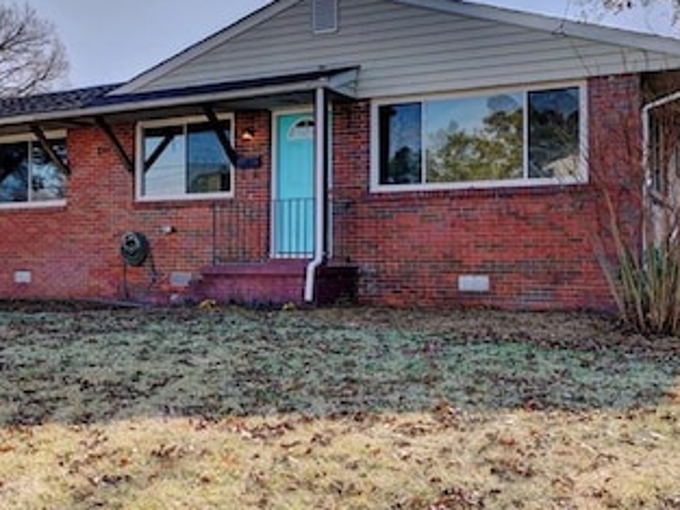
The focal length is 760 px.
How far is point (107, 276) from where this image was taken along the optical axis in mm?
11114

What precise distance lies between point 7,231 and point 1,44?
24640 millimetres

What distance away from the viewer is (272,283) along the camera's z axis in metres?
9.53

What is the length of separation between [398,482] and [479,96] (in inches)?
276

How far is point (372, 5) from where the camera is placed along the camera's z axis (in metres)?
10.1

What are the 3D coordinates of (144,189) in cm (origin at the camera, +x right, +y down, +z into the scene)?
(-291, -97, 1098)

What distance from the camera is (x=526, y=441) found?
4.03 meters

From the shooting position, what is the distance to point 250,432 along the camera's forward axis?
4.05 meters

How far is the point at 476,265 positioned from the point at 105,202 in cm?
552

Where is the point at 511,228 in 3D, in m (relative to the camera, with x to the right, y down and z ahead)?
(2.01, -0.31, 9.34)

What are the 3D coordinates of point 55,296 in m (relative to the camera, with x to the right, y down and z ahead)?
(-4.45, 0.65, 11.45)

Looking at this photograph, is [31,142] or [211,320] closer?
[211,320]

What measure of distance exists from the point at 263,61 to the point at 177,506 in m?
8.57

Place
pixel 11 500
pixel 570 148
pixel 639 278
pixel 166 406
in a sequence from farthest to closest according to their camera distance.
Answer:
pixel 570 148 > pixel 639 278 > pixel 166 406 > pixel 11 500

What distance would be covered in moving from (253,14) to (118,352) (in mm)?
6234

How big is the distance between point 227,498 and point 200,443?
0.73m

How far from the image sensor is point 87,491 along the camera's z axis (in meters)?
3.17

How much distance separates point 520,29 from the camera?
30.1ft

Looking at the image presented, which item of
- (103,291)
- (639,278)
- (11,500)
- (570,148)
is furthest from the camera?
(103,291)

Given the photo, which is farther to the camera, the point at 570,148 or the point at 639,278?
the point at 570,148

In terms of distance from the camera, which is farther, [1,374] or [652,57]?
[652,57]

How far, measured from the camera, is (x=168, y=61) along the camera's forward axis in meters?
11.3

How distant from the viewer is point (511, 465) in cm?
366
